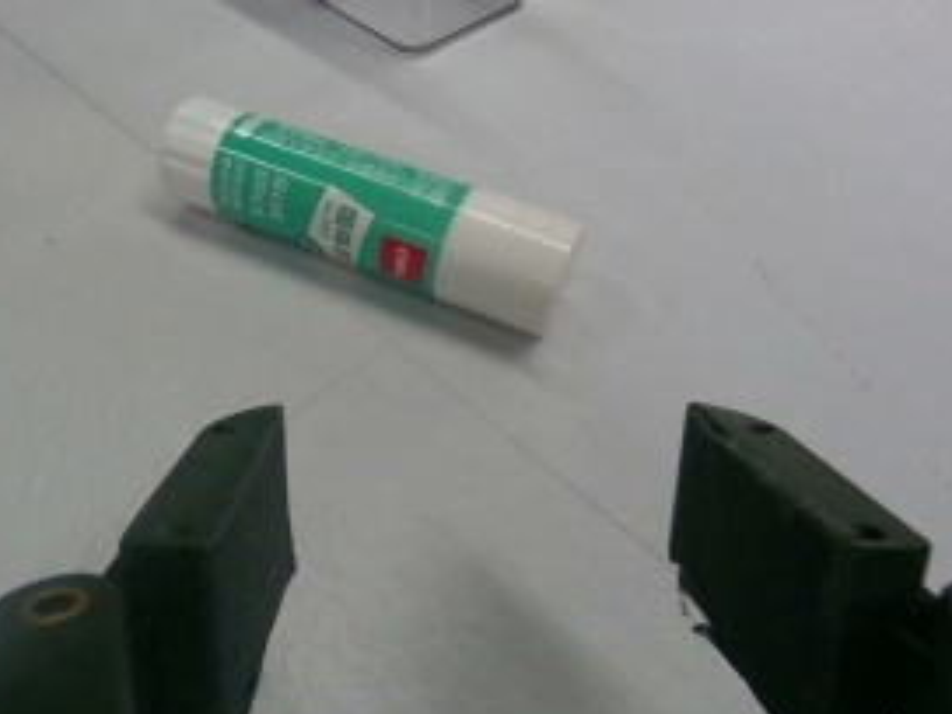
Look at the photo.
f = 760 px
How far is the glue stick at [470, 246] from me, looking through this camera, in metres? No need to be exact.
Its depth is about 0.16 m.
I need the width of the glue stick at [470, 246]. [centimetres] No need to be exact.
Maybe 2 cm.
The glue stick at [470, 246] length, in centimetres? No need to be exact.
About 9 cm, I think.
